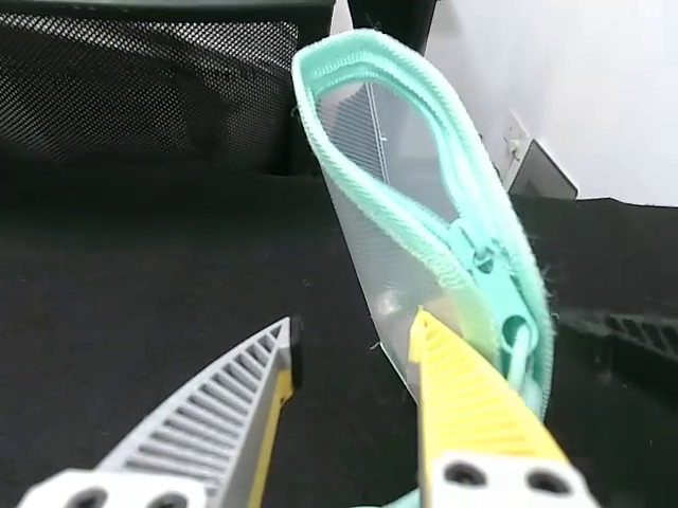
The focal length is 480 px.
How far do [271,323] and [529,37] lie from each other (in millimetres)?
1553

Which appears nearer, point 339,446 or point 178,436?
point 178,436

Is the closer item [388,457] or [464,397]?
[464,397]

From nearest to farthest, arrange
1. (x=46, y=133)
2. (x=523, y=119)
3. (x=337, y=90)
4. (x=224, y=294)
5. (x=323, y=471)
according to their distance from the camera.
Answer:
1. (x=337, y=90)
2. (x=323, y=471)
3. (x=224, y=294)
4. (x=46, y=133)
5. (x=523, y=119)

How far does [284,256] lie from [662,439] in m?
0.28

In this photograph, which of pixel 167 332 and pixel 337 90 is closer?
pixel 337 90

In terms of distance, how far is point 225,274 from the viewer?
14.56 inches

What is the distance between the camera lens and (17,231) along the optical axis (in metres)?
0.38

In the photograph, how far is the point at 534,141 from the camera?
1548 millimetres

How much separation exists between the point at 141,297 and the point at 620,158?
118.9 cm

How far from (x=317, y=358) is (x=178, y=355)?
9.0cm

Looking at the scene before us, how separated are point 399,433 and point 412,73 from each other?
8.48 inches

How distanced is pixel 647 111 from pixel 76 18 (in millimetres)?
1128

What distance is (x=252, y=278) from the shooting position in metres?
0.37

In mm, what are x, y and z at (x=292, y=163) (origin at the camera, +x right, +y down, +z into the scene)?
(-47, -116, 659)

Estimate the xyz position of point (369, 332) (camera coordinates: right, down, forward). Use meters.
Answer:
(0.030, 0.059, 0.336)

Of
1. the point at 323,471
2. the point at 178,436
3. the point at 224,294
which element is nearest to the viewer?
the point at 178,436

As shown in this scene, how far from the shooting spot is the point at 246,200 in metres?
0.44

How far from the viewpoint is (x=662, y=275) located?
409mm

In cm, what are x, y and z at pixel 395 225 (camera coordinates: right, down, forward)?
(1.7, -0.5, 11.7)

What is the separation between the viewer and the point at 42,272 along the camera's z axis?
351 millimetres

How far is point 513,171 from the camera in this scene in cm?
168.9

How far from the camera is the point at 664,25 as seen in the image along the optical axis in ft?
3.32
